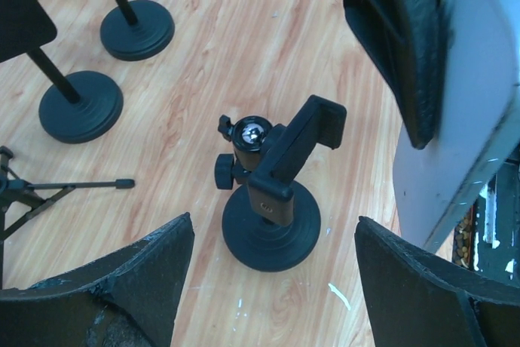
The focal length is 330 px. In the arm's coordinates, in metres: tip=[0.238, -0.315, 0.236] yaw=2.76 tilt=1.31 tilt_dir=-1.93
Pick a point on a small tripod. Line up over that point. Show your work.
Small tripod: at (1, 191)
Spot straight below the gripper: (293, 284)
Gap right in the image ≈ -0.292 m
Gap up in the image ≈ 0.080 m
Image right, in the arm's axes = (cos(yaw), sin(yaw)) = (cos(2.76), sin(2.76)) = (-0.928, 0.372)
Image up, in the arm's axes = (-sin(yaw), cos(yaw)) = (-0.372, -0.928)
Move = gap right · image right + gap up · image up = -0.292 · (-0.928, 0.372) + 0.080 · (-0.372, -0.928) = (0.241, -0.183) m
New position = tip + move = (0.238, -0.315) + (0.241, -0.183) = (0.479, -0.498) m
Distance to move = √(0.241² + (-0.183)²) = 0.303 m
Lined up already (within 0.02 m)? 0.303 ≥ 0.02, so no
